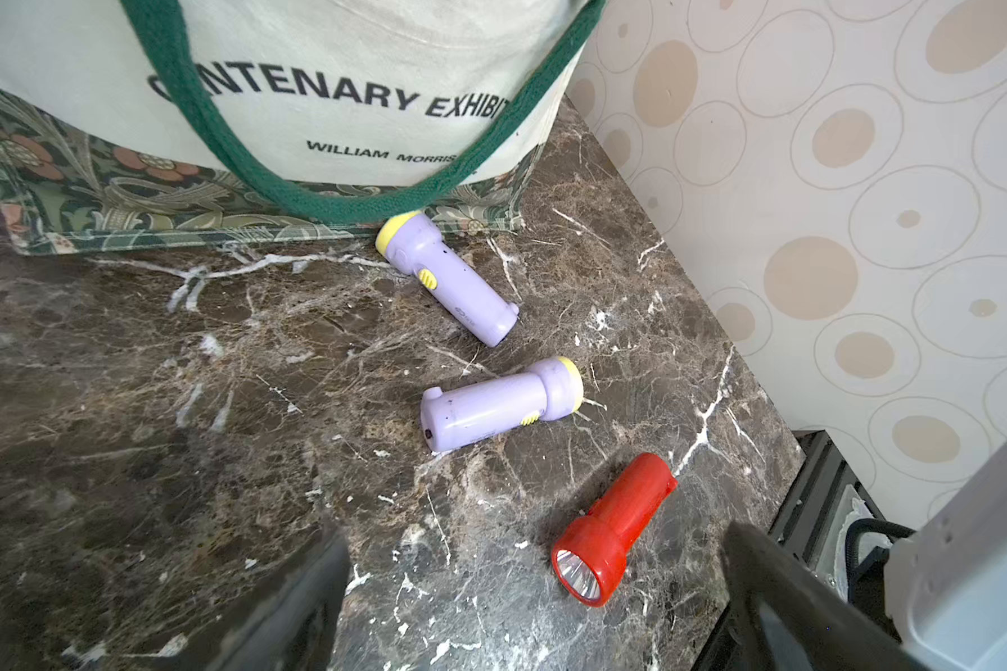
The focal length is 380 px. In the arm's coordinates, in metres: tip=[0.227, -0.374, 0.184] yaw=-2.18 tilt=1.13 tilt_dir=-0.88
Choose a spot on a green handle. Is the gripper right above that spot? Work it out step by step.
Green handle: at (226, 147)
Going straight down, the gripper lands at: (390, 578)
Gap right in the image: about -0.113 m
Gap up in the image: about 0.124 m
Image right, in the arm's axes = (cos(yaw), sin(yaw)) = (cos(-2.18), sin(-2.18)) = (-0.572, -0.820)
Image up, in the arm's axes = (-sin(yaw), cos(yaw)) = (0.820, -0.572)
Move = gap right * image right + gap up * image up = -0.113 * (-0.572, -0.820) + 0.124 * (0.820, -0.572) = (0.166, 0.022) m
Target = tip + move = (0.227, -0.374) + (0.166, 0.022) = (0.393, -0.352) m
Distance to move = sqrt(0.166^2 + 0.022^2) = 0.167 m
Lined up (within 0.02 m)? 0.167 >= 0.02, so no
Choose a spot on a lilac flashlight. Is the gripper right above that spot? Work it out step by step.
Lilac flashlight: at (474, 412)
Going straight down, the gripper lands at: (390, 578)
Gap right in the image: about 0.029 m
Gap up in the image: about 0.087 m
Image right, in the arm's axes = (cos(yaw), sin(yaw)) = (cos(-2.18), sin(-2.18)) = (-0.572, -0.820)
Image up, in the arm's axes = (-sin(yaw), cos(yaw)) = (0.820, -0.572)
Move = gap right * image right + gap up * image up = 0.029 * (-0.572, -0.820) + 0.087 * (0.820, -0.572) = (0.055, -0.074) m
Target = tip + move = (0.227, -0.374) + (0.055, -0.074) = (0.282, -0.448) m
Distance to move = sqrt(0.055^2 + (-0.074)^2) = 0.092 m
Lined up (within 0.02 m)? 0.092 >= 0.02, so no
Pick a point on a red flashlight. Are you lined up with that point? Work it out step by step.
Red flashlight: at (590, 550)
Going straight down, the gripper lands at: (390, 578)
Gap right in the image: about 0.114 m
Gap up in the image: about 0.015 m
Image right, in the arm's axes = (cos(yaw), sin(yaw)) = (cos(-2.18), sin(-2.18)) = (-0.572, -0.820)
Image up, in the arm's axes = (-sin(yaw), cos(yaw)) = (0.820, -0.572)
Move = gap right * image right + gap up * image up = 0.114 * (-0.572, -0.820) + 0.015 * (0.820, -0.572) = (-0.053, -0.102) m
Target = tip + move = (0.227, -0.374) + (-0.053, -0.102) = (0.174, -0.476) m
Distance to move = sqrt((-0.053)^2 + (-0.102)^2) = 0.115 m
Lined up (within 0.02 m)? 0.115 >= 0.02, so no
